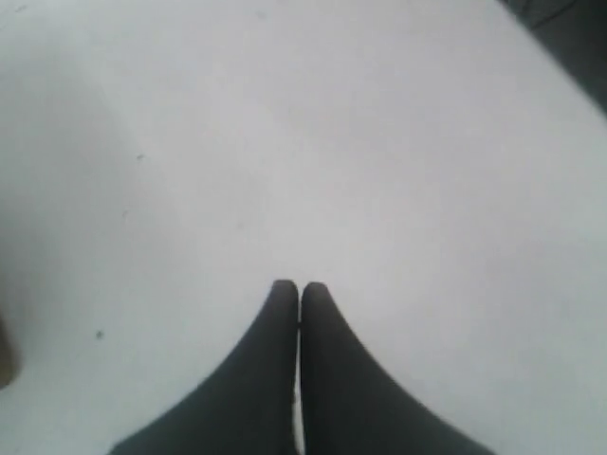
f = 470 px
Say the depth of the spot at (43, 103).
A) 0.300 metres B) 0.518 metres

A)

which one is more distant the spot at (93, 375) or the spot at (259, 436)
A) the spot at (93, 375) B) the spot at (259, 436)

A)

Range to the spot at (542, 433)?
A) 0.100 metres B) 0.315 metres C) 0.215 metres D) 0.147 metres

C)

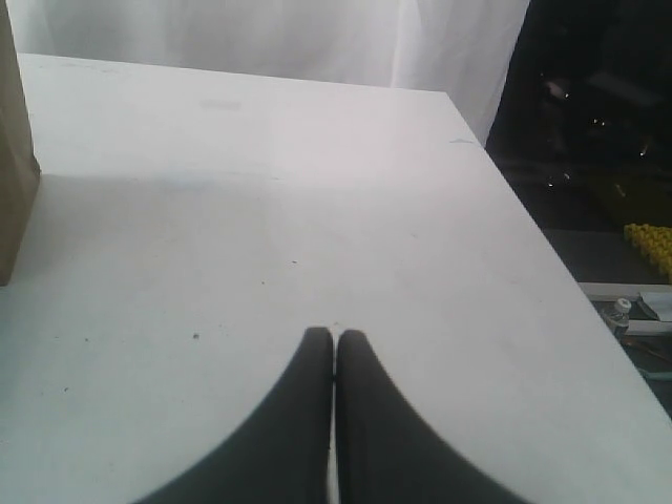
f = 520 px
Say the depth of the spot at (396, 456).
A) 0.069 metres B) 0.048 metres

A)

which one is more distant the spot at (569, 100) or the spot at (232, 302)
A) the spot at (232, 302) B) the spot at (569, 100)

B)

Range to the spot at (95, 324)?
A) 0.156 metres B) 0.333 metres

B)

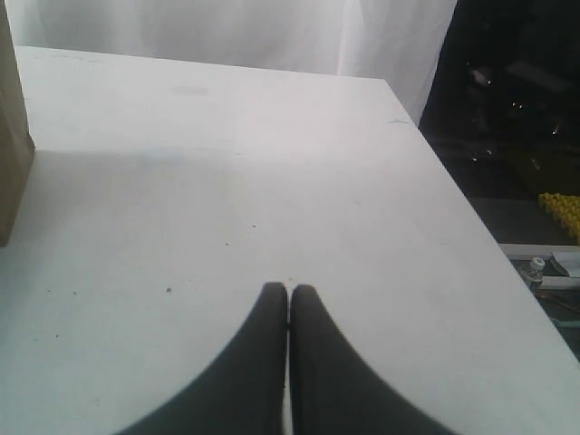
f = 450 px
Say the depth of the spot at (207, 175).
A) 0.464 metres B) 0.703 metres C) 0.307 metres D) 0.203 metres

A)

which one is more distant the spot at (261, 174) or the spot at (305, 362)
A) the spot at (305, 362) B) the spot at (261, 174)

B)

Range to the spot at (51, 76)?
A) 0.610 metres B) 0.319 metres C) 1.165 metres D) 0.167 metres

A)

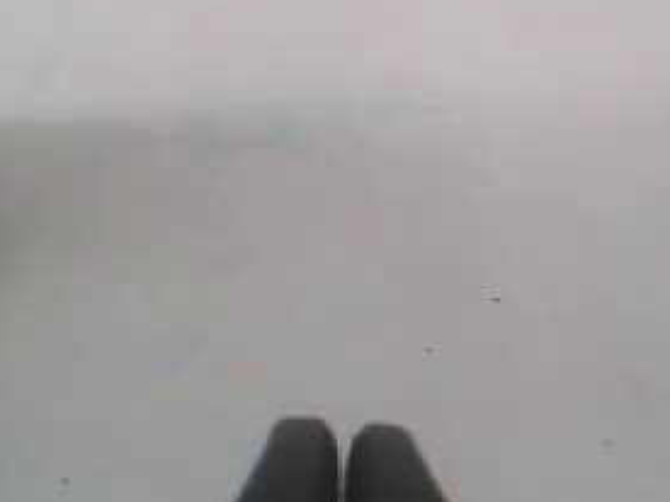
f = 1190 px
Say the depth of the spot at (569, 476).
A) 0.199 metres B) 0.888 metres C) 0.328 metres D) 0.540 metres

C)

which one is more distant the spot at (498, 449) or the spot at (78, 309)
A) the spot at (78, 309) B) the spot at (498, 449)

A)

Range to the spot at (549, 207)?
A) 0.434 metres B) 0.098 metres C) 0.206 metres

A)

